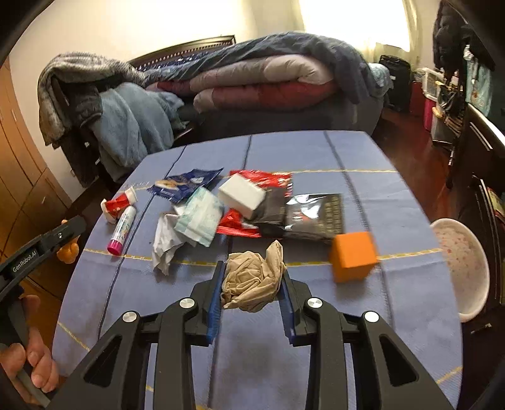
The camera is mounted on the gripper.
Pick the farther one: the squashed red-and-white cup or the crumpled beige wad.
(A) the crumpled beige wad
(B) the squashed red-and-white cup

B

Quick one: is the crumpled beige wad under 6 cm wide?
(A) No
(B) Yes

B

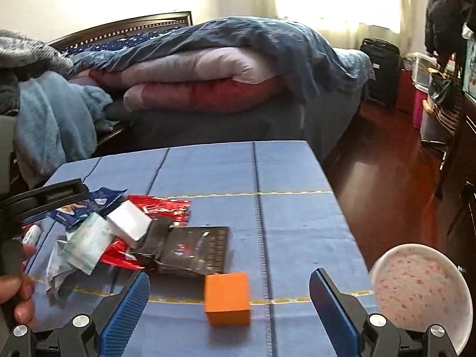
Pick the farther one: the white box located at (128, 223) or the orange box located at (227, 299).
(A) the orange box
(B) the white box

B

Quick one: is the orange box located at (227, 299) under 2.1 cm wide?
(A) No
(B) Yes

A

